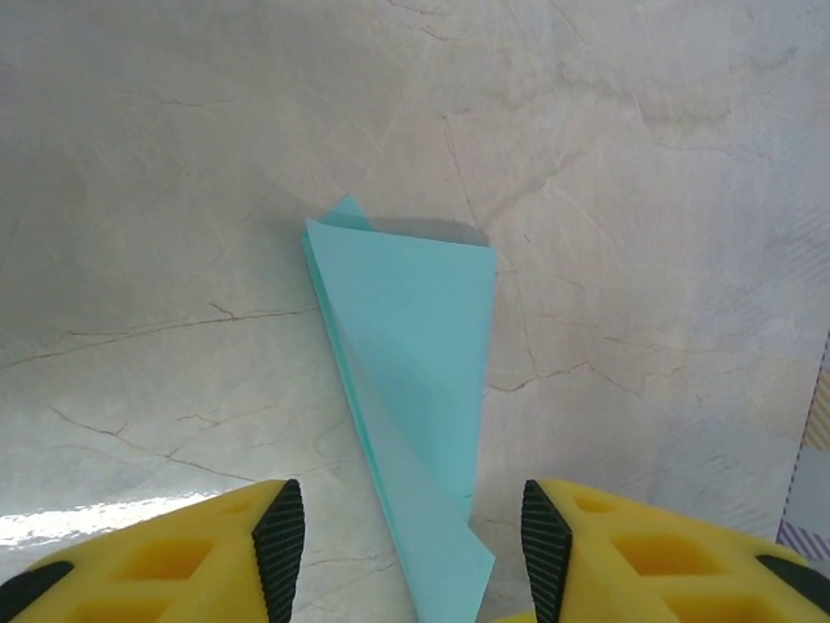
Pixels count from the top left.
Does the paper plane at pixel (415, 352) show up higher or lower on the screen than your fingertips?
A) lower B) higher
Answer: B) higher
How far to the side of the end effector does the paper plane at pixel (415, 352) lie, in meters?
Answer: Right by 0.002 metres.
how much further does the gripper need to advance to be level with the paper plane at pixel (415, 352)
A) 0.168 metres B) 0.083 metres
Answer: B) 0.083 metres
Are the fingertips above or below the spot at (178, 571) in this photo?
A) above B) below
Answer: A) above
